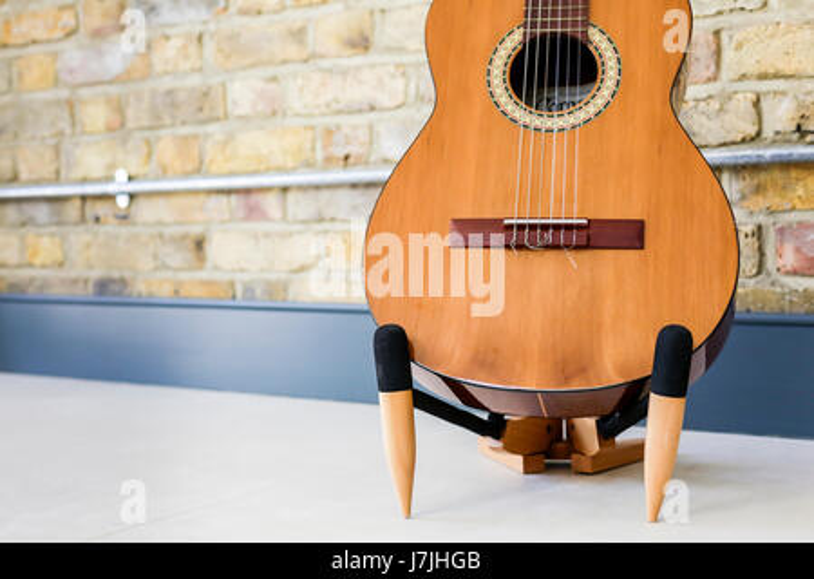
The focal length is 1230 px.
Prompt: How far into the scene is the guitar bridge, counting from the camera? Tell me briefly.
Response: 114.2 cm from the camera.

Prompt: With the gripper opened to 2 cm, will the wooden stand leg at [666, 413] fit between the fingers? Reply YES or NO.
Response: NO.

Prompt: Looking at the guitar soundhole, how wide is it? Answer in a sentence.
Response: It measures about 9.2 cm.

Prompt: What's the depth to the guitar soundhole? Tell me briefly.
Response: Roughly 125.3 cm.

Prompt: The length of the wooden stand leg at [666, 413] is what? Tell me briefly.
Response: around 17.1 cm

